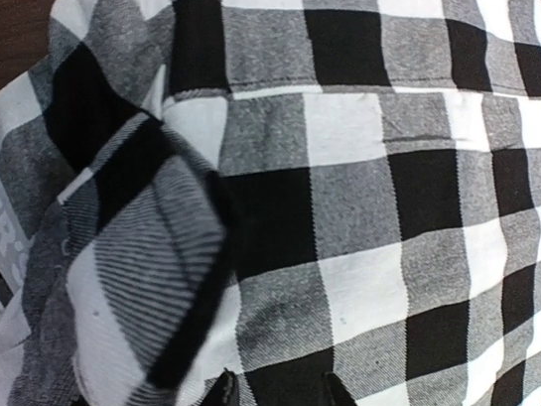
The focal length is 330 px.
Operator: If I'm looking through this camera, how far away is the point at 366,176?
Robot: ~14.1 centimeters
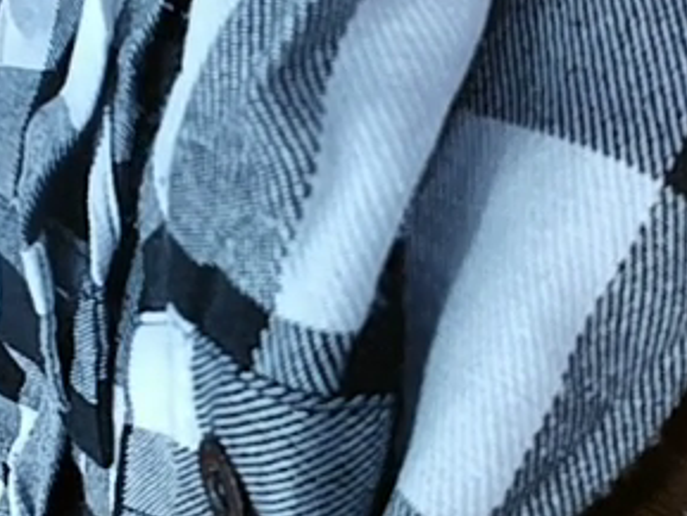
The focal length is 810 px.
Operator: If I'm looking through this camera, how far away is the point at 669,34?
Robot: ~8.6 centimeters
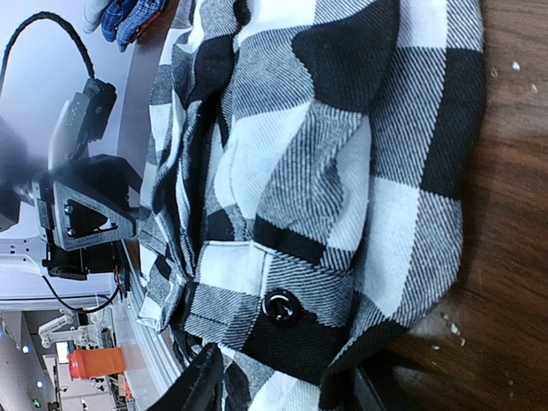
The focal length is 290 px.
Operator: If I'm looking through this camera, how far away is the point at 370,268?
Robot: ~7.6 centimeters
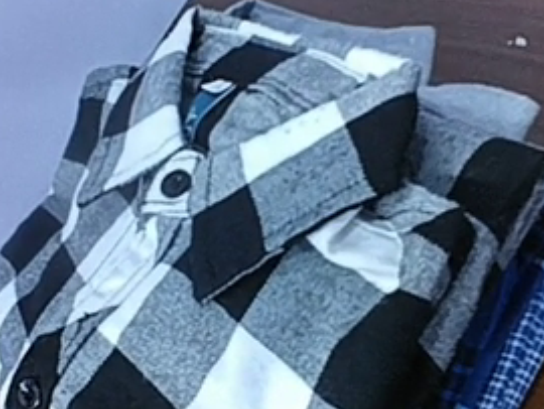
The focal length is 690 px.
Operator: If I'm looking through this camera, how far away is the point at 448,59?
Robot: ~38.9 centimeters
